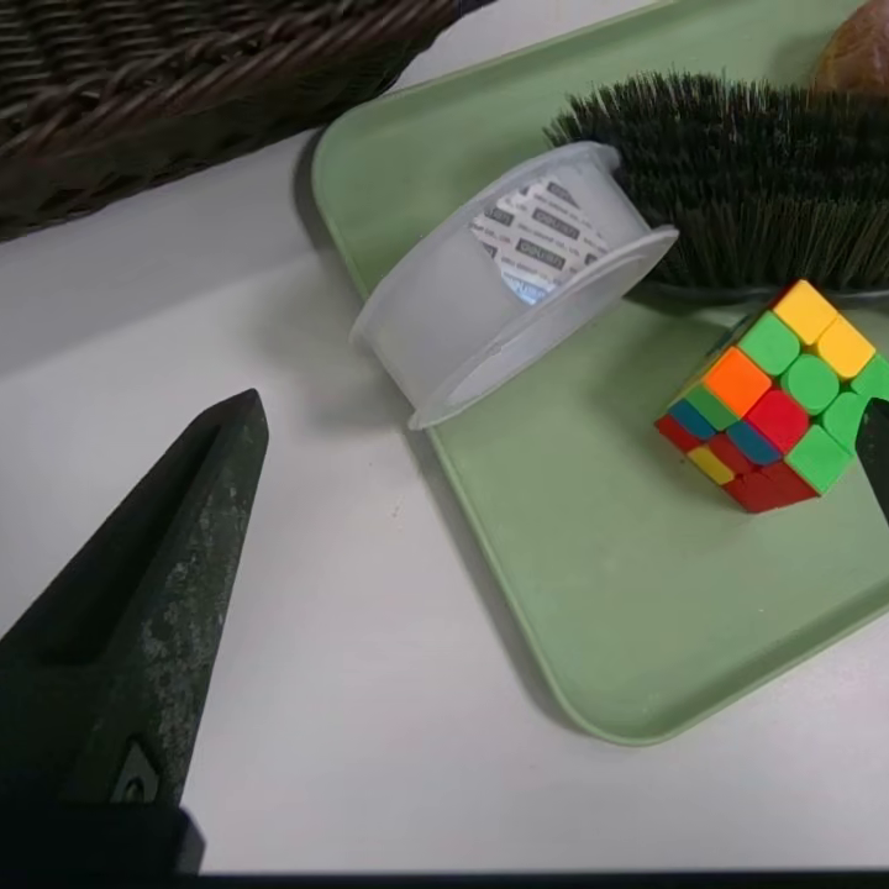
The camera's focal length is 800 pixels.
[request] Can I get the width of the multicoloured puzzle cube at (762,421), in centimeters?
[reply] 7.4
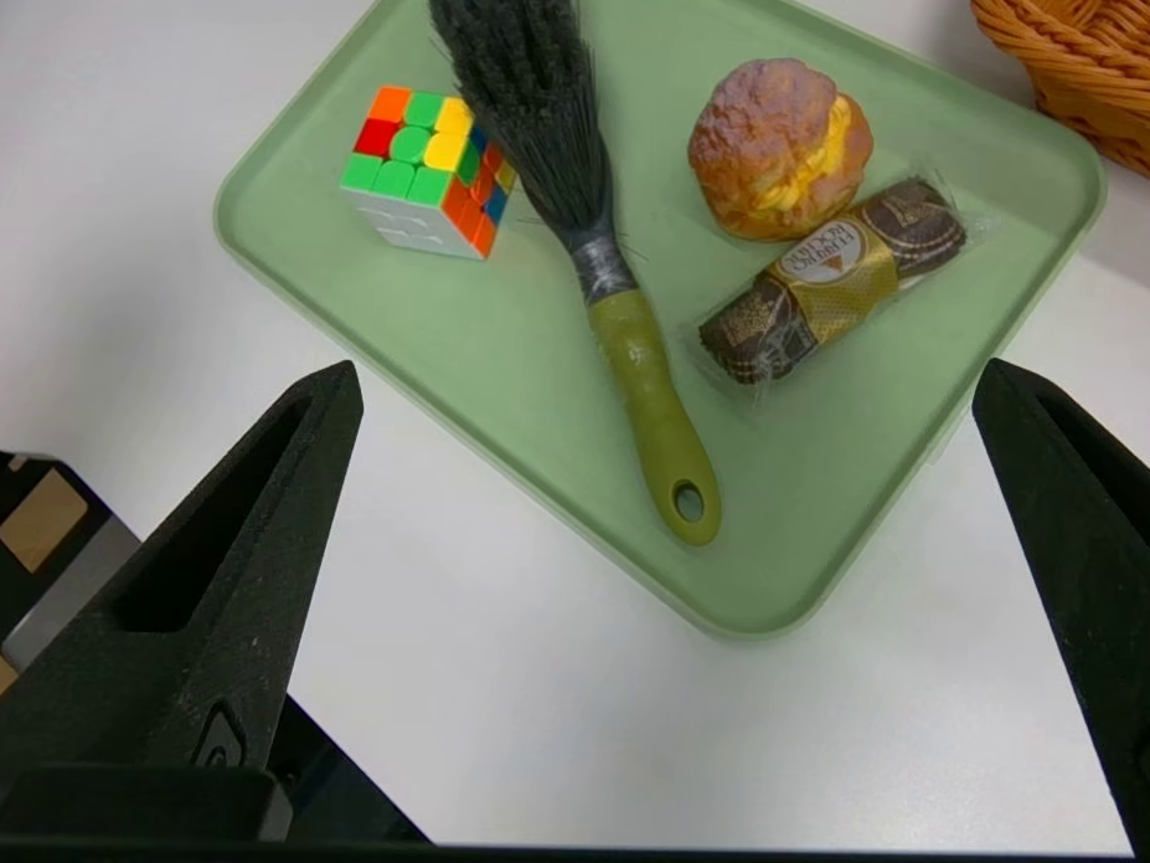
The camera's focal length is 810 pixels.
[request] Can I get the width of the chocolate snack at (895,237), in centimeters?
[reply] 4.2
